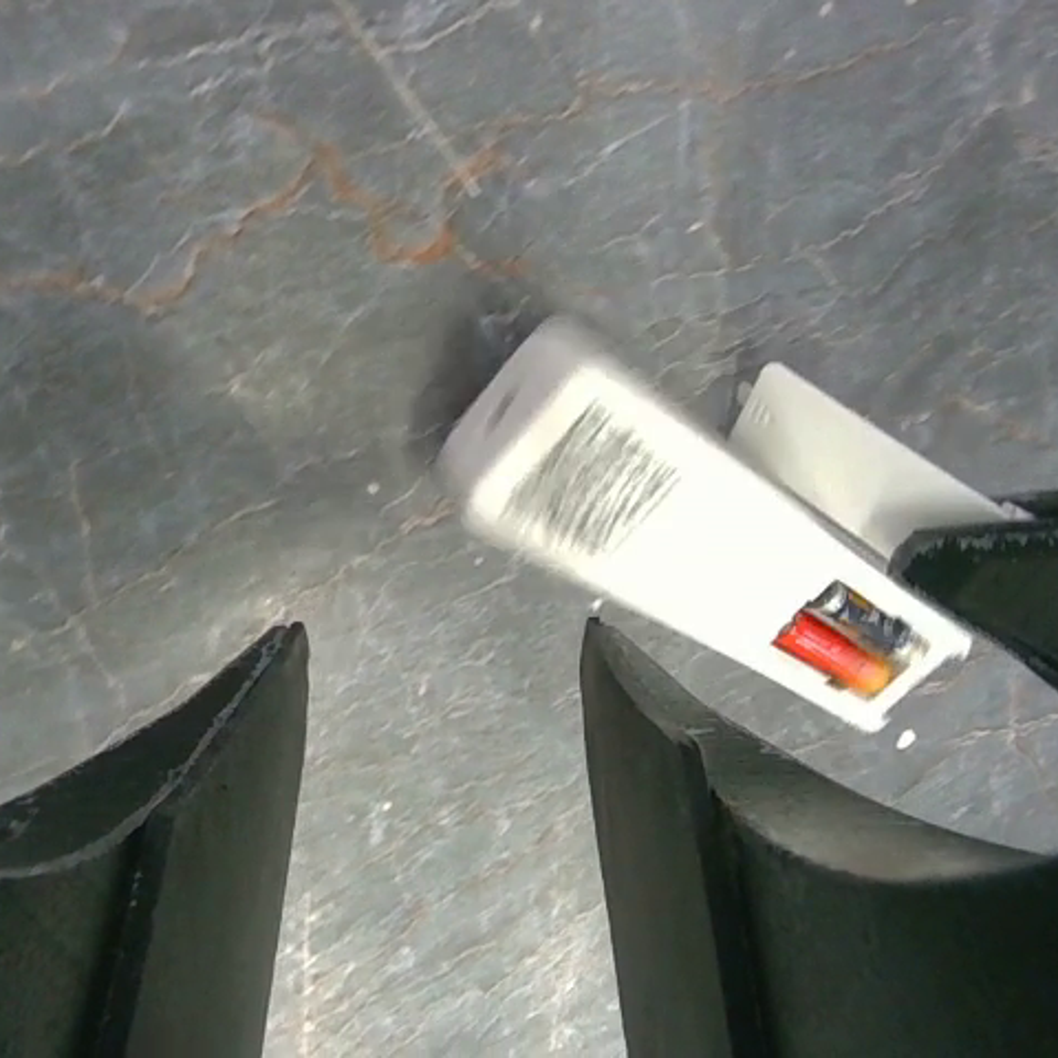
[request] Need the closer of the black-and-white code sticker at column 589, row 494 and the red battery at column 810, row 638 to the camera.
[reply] The black-and-white code sticker is closest.
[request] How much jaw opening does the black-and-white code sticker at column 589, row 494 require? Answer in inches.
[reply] Approximately 1.0 in.
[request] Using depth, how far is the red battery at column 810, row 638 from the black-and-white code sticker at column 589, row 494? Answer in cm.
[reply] 6.8 cm or so.
